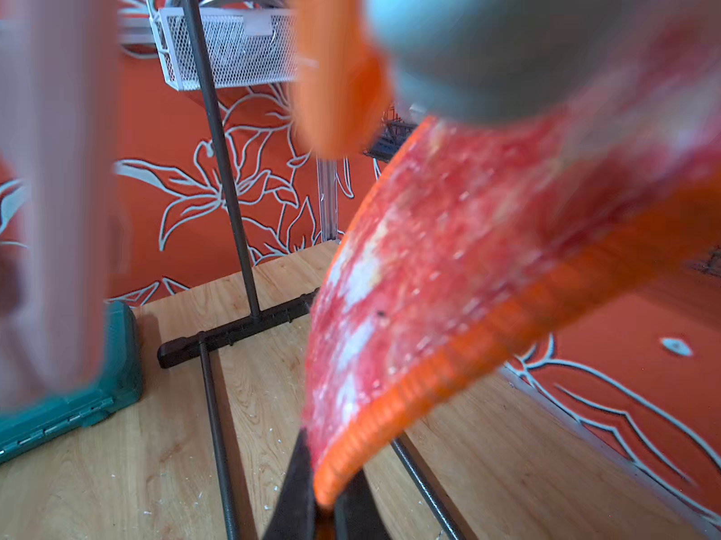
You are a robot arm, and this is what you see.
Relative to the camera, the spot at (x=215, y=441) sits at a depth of 0.342 meters.
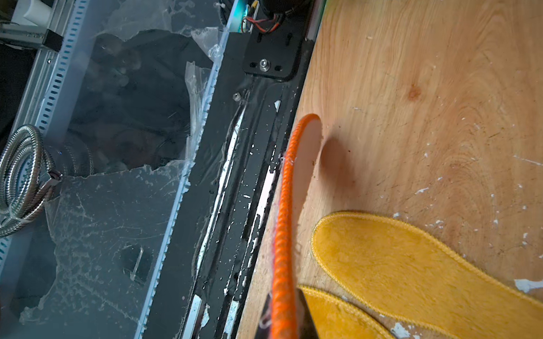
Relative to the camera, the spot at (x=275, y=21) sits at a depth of 0.291 meters.
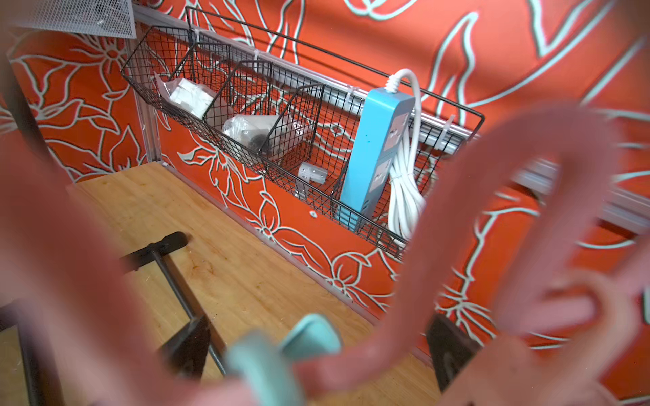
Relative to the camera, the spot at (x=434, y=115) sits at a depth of 0.327 meters.
